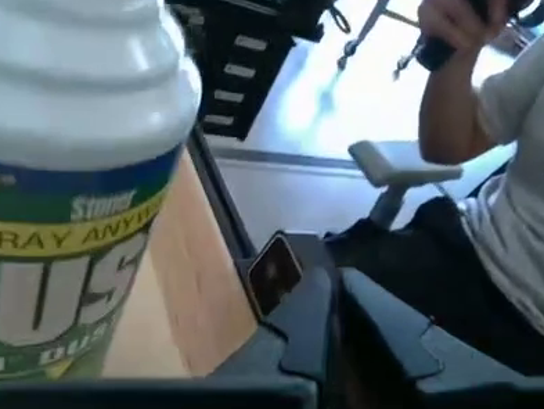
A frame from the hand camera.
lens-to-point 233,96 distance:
643 mm
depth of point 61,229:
88 mm
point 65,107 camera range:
77 mm
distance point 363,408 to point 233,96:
599 mm
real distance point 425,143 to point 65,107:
523 mm
